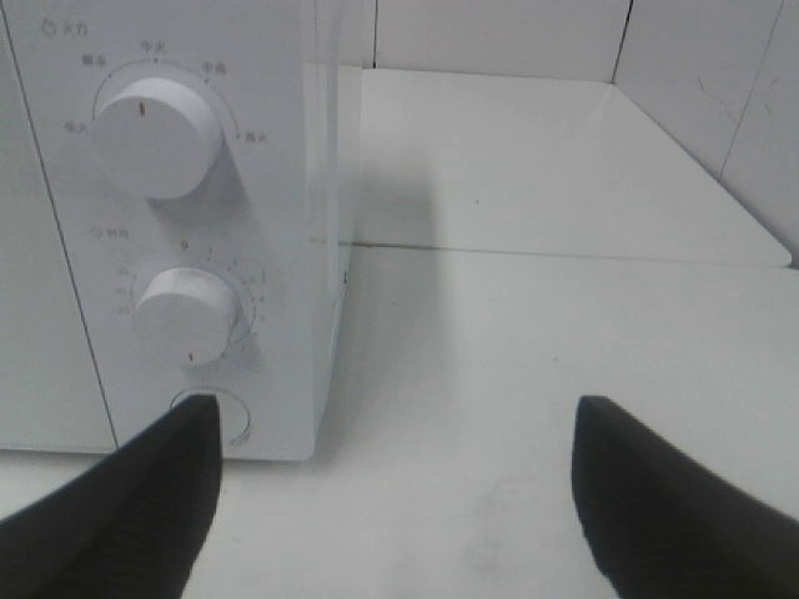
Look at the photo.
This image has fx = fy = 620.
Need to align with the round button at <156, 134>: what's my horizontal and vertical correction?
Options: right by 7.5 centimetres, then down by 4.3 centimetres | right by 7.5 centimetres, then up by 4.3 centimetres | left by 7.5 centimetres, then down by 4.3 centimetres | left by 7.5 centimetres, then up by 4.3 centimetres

left by 7.5 centimetres, then up by 4.3 centimetres

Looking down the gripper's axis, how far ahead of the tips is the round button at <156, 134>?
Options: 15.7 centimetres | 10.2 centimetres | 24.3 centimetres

10.2 centimetres

